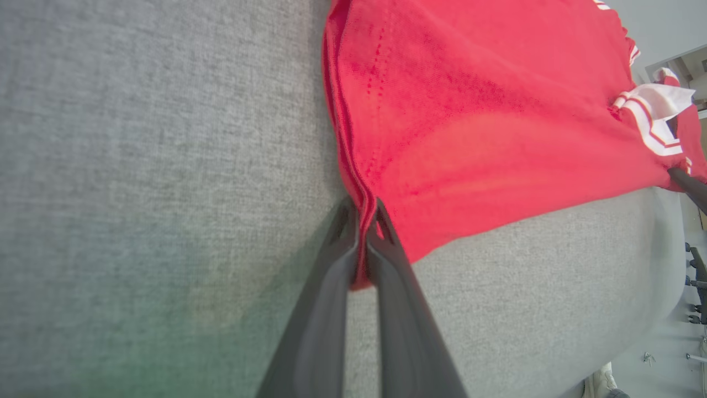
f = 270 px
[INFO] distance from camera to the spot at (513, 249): 14.7 cm
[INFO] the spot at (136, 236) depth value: 7.1 cm
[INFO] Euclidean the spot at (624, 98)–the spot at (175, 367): 36.6 cm
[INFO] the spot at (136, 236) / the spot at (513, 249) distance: 16.7 cm
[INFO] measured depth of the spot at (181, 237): 7.6 cm
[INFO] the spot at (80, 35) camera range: 6.8 cm
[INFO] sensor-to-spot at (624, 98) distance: 23.5 cm
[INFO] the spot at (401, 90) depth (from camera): 11.5 cm
